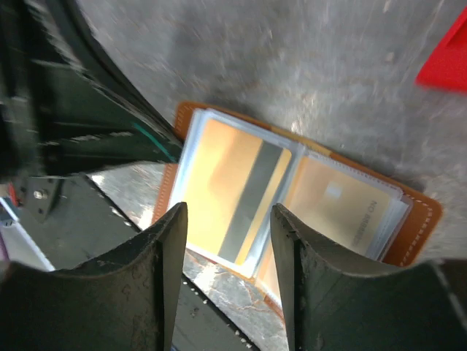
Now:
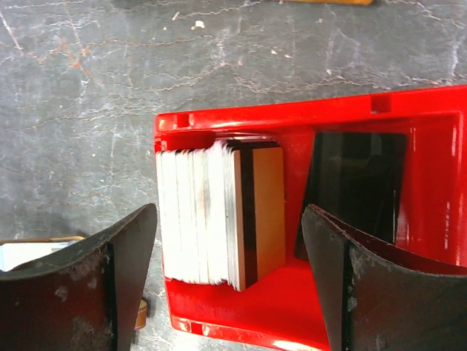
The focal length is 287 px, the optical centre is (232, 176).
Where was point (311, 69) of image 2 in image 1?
out of view
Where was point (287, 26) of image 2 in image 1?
out of view
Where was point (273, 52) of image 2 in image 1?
out of view
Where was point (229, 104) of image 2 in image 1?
out of view
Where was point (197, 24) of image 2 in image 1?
out of view
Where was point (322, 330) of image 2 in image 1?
on the gripper
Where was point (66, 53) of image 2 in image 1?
out of view
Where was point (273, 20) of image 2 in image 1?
out of view
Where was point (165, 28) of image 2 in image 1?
out of view
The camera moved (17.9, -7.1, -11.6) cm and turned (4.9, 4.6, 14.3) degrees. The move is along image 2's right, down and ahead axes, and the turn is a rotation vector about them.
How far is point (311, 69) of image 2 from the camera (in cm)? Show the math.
Same point in image 1: out of view, so can't triangulate
Depth ≈ 19.2 cm
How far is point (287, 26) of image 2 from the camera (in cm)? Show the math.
Same point in image 1: out of view, so can't triangulate
Depth ≈ 19.5 cm
